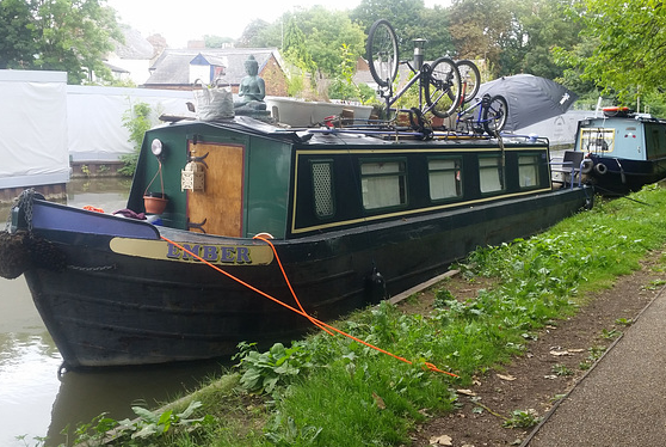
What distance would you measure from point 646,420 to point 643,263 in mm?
5140

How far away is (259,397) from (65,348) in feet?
8.69

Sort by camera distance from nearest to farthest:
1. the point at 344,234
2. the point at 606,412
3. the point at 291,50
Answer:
the point at 606,412 < the point at 344,234 < the point at 291,50

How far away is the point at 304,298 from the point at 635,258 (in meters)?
4.61

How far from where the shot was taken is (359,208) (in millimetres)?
7958

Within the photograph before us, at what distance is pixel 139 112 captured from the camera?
24639 mm

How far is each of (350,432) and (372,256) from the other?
4.18 m

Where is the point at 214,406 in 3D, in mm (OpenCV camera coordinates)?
(-885, 1366, 4864)

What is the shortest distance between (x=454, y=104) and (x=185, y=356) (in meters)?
6.01

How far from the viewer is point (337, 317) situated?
294 inches

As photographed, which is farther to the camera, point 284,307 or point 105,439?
point 284,307

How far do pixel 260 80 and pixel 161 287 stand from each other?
354cm

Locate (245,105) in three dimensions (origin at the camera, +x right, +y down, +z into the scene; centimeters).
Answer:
(-111, -149, 829)

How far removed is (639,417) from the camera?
397 centimetres

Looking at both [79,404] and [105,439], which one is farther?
[79,404]

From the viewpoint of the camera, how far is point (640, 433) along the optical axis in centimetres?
377

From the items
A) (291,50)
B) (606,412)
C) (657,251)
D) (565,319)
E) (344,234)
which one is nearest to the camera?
(606,412)

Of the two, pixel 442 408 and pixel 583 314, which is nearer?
pixel 442 408

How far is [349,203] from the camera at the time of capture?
780cm

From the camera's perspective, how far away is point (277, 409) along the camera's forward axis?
14.6 feet

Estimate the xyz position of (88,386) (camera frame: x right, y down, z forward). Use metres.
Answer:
(-2.44, 1.63, 6.56)

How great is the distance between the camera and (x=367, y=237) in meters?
7.72

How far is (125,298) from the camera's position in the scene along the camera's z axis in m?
6.24
